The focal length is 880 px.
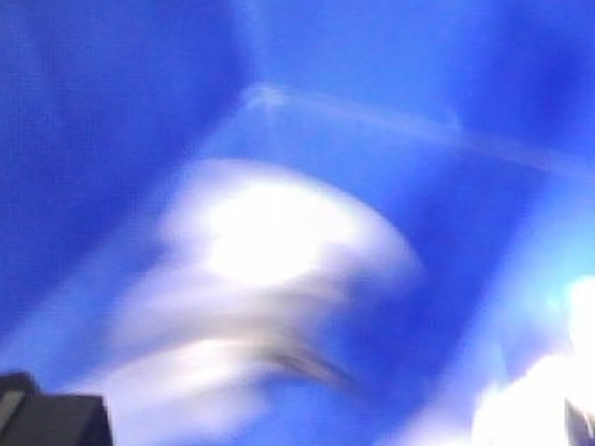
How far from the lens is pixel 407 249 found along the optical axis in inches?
15.05

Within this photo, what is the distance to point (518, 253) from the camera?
0.374 metres

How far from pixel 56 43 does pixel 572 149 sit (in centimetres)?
22.7

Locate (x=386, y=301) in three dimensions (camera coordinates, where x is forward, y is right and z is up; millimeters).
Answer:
(363, 37, -33)

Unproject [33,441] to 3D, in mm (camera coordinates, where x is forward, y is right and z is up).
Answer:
(96, -27, -23)

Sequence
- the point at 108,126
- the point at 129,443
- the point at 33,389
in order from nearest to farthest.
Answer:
1. the point at 33,389
2. the point at 129,443
3. the point at 108,126

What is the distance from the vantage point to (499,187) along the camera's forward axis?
40.1cm

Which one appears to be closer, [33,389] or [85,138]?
[33,389]

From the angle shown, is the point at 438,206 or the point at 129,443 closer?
the point at 129,443

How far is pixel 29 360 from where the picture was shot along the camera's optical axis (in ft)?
1.182

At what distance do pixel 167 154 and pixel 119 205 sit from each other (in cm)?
3.6

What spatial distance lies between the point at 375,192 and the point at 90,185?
12.7 cm

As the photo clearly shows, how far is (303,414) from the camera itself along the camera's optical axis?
0.328 m

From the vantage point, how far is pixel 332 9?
416mm

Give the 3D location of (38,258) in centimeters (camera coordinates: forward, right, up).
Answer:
(37.4, -10.5, -1.5)

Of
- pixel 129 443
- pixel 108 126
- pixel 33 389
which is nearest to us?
pixel 33 389

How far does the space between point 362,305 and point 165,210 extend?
10.9 centimetres

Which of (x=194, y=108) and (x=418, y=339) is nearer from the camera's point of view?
(x=418, y=339)

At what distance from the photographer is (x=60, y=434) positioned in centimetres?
9.7

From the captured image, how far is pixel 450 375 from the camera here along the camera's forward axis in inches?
13.11

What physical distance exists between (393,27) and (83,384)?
0.678ft

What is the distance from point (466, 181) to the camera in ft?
1.336

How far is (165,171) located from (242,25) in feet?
0.263
